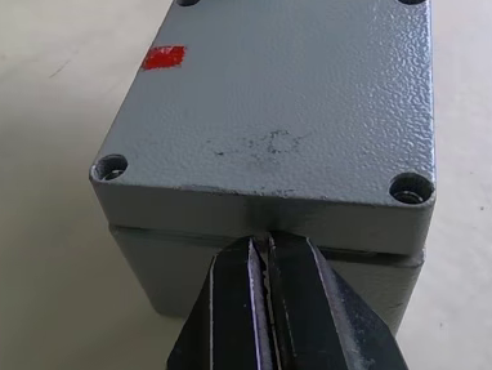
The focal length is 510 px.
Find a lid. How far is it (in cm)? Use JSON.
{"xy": [281, 98], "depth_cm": 11.1}
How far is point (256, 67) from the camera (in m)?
0.117
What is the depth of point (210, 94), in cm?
11.5
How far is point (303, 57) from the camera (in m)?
0.117
